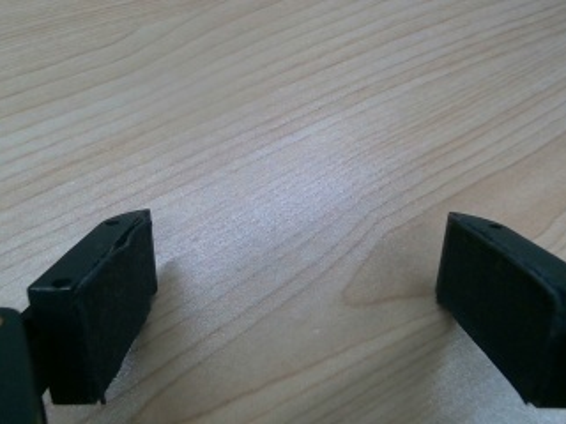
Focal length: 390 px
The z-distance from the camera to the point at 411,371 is 97 mm.
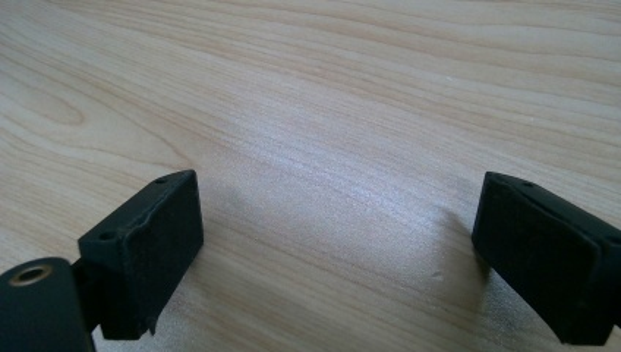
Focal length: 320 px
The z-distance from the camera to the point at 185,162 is 113 mm.
